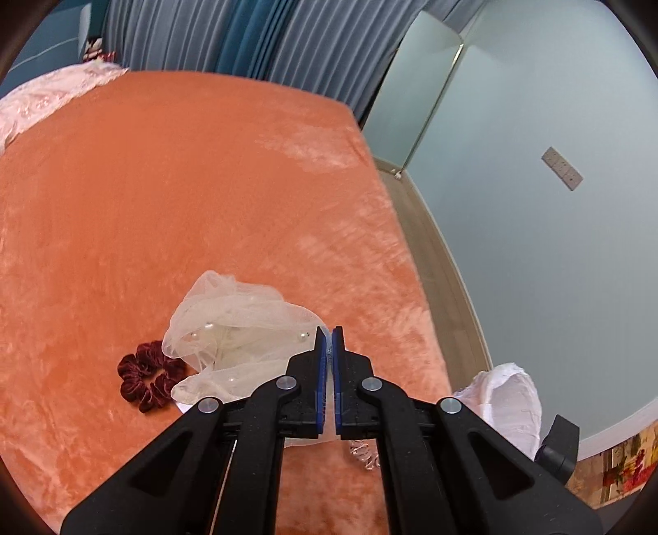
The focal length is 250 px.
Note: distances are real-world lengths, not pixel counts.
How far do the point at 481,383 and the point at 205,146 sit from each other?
77.1cm

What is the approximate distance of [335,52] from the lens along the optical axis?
4.239 ft

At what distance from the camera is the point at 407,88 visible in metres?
1.54

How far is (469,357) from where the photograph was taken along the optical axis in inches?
42.68

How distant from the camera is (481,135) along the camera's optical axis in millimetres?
1225

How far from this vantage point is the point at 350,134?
87.8 centimetres

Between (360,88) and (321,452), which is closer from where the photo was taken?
(321,452)

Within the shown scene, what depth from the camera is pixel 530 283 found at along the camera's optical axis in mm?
896

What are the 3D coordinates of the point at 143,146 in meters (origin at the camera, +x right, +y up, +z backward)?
(-0.455, 0.295, -0.441)

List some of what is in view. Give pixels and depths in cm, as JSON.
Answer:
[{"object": "orange blanket", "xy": [185, 198], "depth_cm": 39.5}, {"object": "dark red scrunchie", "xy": [144, 377], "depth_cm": 20.5}]

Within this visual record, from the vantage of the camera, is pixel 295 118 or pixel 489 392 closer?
pixel 489 392

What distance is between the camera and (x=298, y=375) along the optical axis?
92mm

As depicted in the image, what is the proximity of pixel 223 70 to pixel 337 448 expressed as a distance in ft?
6.66

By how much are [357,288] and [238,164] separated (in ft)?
1.24

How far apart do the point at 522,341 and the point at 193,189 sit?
1.33 metres

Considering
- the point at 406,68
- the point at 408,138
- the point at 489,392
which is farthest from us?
the point at 408,138

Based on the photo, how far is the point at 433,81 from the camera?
149.2 centimetres

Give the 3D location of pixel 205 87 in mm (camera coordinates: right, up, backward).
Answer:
(-543, 783, -799)
